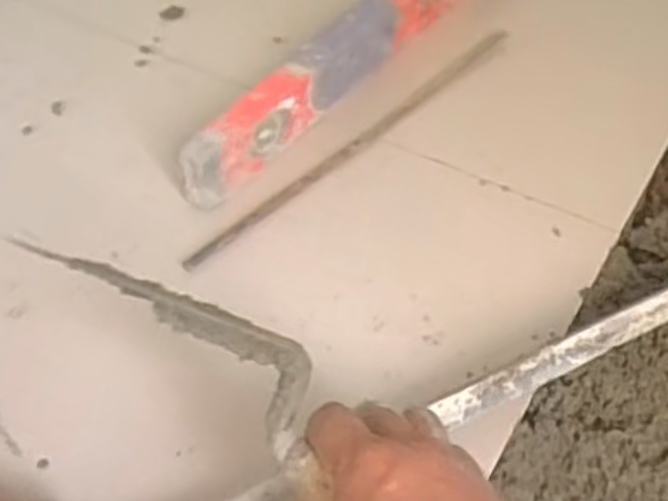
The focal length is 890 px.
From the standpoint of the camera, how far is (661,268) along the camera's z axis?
60.9 centimetres

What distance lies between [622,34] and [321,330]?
0.420 meters

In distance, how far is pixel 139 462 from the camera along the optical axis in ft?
1.685

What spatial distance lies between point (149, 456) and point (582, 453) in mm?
252

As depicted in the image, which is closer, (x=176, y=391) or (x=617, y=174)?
(x=176, y=391)

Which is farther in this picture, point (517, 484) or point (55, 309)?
point (55, 309)

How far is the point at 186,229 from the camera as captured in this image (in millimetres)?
641

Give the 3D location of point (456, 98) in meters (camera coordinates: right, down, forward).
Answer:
(0.102, -0.127, 0.737)

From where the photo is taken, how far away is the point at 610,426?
1.730ft

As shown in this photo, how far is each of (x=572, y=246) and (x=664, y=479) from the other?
0.587 feet

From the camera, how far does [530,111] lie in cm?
72.6

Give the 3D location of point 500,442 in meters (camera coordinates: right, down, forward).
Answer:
(0.098, 0.113, 0.519)

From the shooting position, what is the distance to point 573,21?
808 mm

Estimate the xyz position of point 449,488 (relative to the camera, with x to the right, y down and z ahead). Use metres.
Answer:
(0.048, 0.099, 0.366)

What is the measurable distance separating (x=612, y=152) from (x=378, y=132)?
183mm

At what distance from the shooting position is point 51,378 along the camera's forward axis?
0.548 metres

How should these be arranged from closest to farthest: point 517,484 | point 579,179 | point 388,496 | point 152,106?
point 388,496, point 517,484, point 579,179, point 152,106

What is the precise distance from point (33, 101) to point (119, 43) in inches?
3.95

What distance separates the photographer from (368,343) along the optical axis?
1.869 feet

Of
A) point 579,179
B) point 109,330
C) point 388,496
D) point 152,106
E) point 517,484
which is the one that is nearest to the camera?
point 388,496

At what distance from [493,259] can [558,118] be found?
0.172m

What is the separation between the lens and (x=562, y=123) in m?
0.714

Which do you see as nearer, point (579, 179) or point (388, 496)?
point (388, 496)
